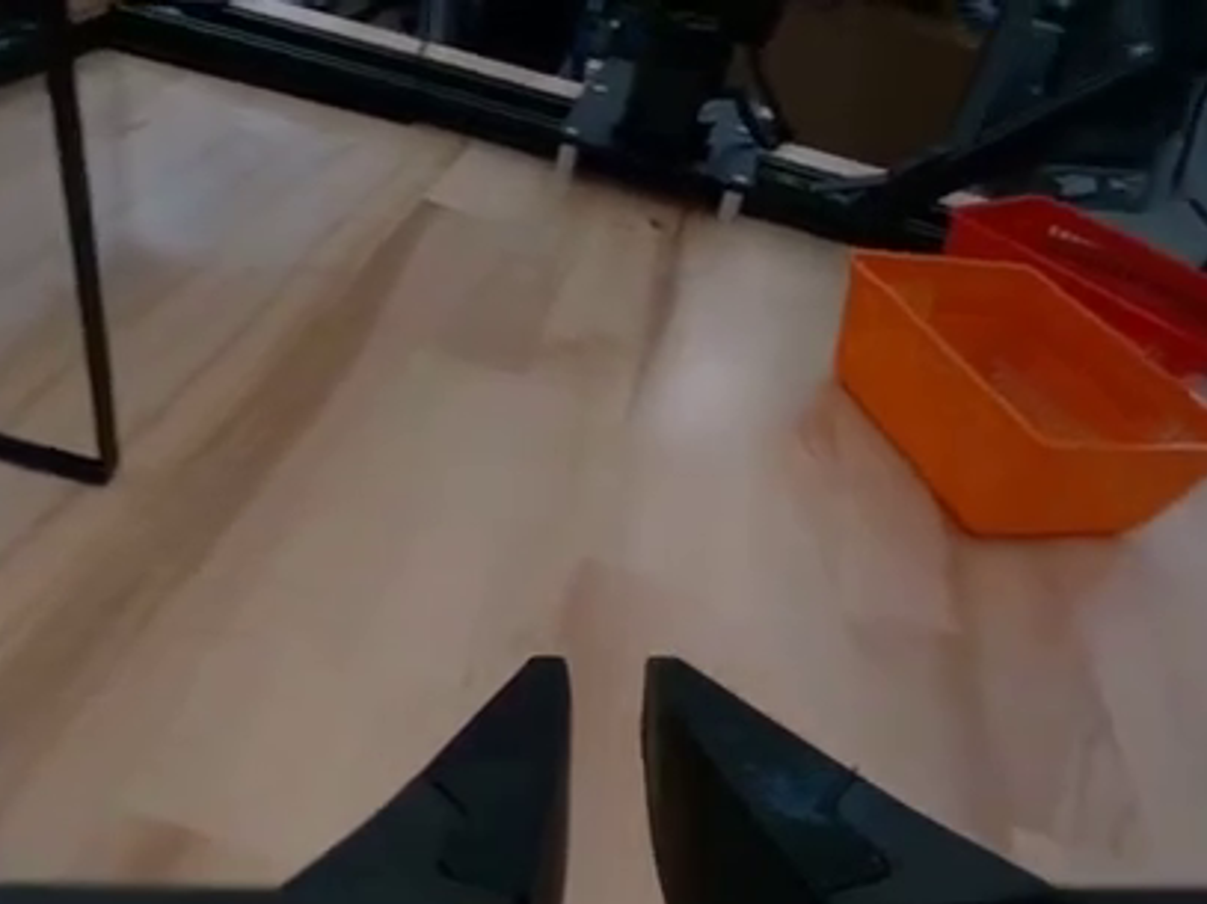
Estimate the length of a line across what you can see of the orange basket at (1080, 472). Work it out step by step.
Real size ≈ 16.0 cm
Edges: (851, 282), (1153, 516)
Size in the image = sqrt((1153 - 851)^2 + (516 - 282)^2) = 382 px
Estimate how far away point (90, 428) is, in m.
0.327
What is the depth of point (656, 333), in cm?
46.4
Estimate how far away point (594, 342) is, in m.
0.447
